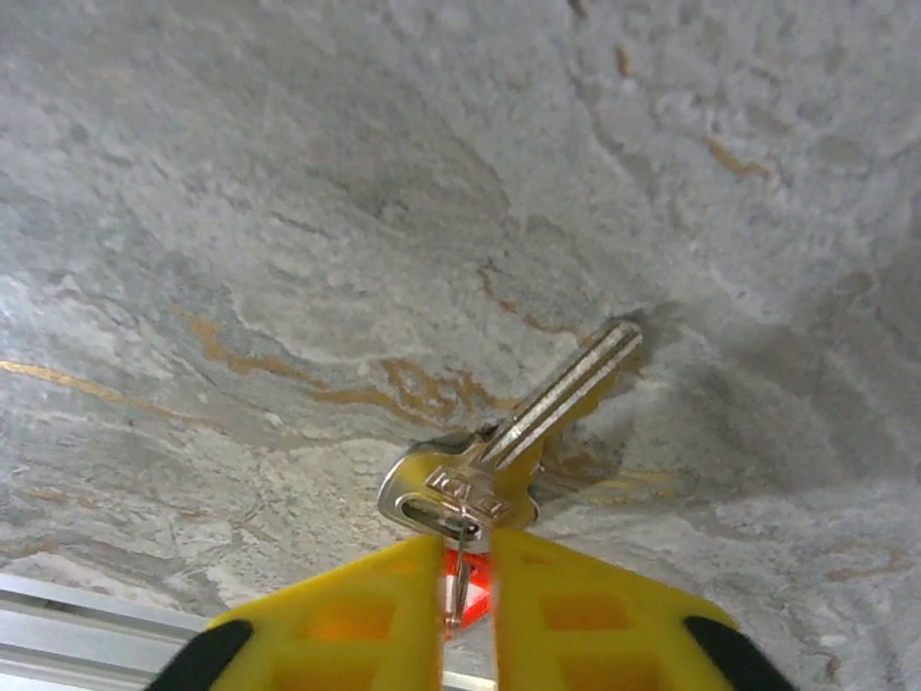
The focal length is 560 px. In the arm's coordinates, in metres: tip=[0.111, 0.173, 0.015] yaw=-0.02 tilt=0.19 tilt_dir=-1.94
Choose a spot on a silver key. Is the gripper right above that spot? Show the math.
Silver key: pixel (540, 425)
Where the gripper would land: (469, 538)
Offset right in the picture ≈ 0.010 m
Offset up in the picture ≈ 0.025 m
Picture right, in the arm's axes = (cos(yaw), sin(yaw)) = (cos(-0.02), sin(-0.02)) = (1.000, -0.020)
Picture up, in the arm's axes = (-sin(yaw), cos(yaw)) = (0.020, 1.000)
Move = offset right × picture right + offset up × picture up = 0.010 × (1.000, -0.020) + 0.025 × (0.020, 1.000) = (0.011, 0.025) m
New position = tip + move = (0.111, 0.173) + (0.011, 0.025) = (0.122, 0.198) m
Distance to move = √(0.011² + 0.025²) = 0.027 m
Lined up (within 0.02 m)? 0.027 ≥ 0.02, so no
